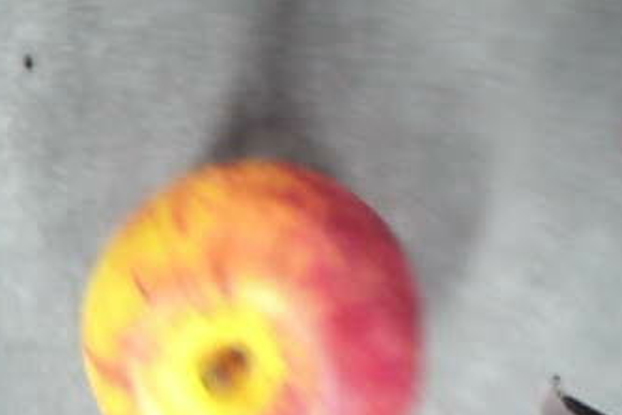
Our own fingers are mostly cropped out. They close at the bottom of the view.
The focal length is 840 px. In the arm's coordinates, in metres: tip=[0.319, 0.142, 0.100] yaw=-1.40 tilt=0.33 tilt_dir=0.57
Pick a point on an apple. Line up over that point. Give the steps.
Apple: pixel (253, 316)
Going straight down, the gripper lands at: (278, 375)
Error right in the picture ≈ -0.004 m
Error up in the picture ≈ 0.011 m
Picture right, in the arm's axes = (cos(yaw), sin(yaw)) = (cos(-1.40), sin(-1.40)) = (0.170, -0.985)
Picture up, in the arm's axes = (-sin(yaw), cos(yaw)) = (0.985, 0.170)
Move = error right × picture right + error up × picture up = -0.004 × (0.170, -0.985) + 0.011 × (0.985, 0.170) = (0.010, 0.006) m
Goal = tip + move = (0.319, 0.142) + (0.010, 0.006) = (0.329, 0.148) m
Length of the move = √(0.010² + 0.006²) = 0.012 m
Lined up before the move (within 0.02 m)? 0.012 < 0.02, so yes
